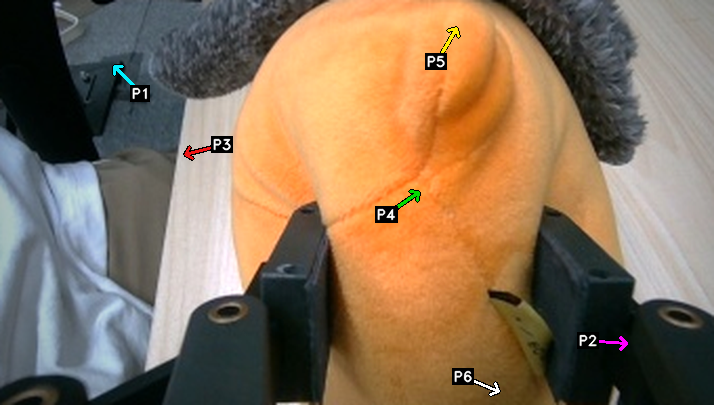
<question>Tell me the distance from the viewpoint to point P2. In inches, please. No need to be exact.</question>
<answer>3</answer>
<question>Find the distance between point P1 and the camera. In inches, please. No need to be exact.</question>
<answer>54</answer>
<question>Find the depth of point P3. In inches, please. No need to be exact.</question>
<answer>10</answer>
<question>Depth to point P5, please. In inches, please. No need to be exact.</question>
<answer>3</answer>
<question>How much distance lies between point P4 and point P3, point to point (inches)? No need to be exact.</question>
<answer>8</answer>
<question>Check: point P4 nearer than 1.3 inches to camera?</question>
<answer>No</answer>
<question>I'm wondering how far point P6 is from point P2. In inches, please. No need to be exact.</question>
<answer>1</answer>
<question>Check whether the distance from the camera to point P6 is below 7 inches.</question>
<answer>Yes</answer>
